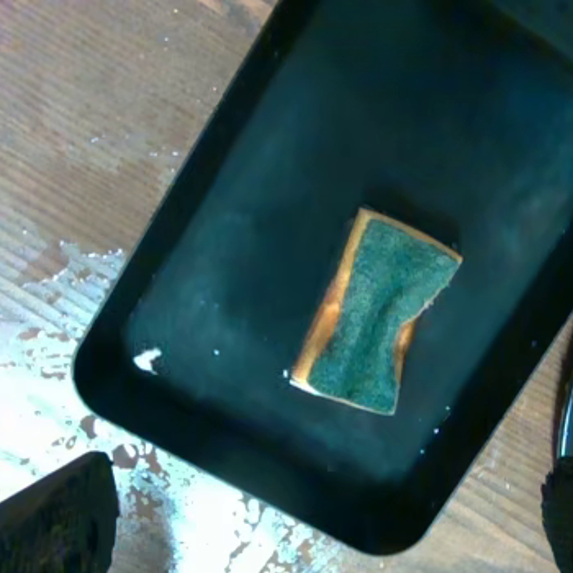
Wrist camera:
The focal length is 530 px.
required jaw opening for the sponge: 1.8 inches
the sponge estimated length: 3.5 inches
the rectangular black tray depth: 10.8 inches
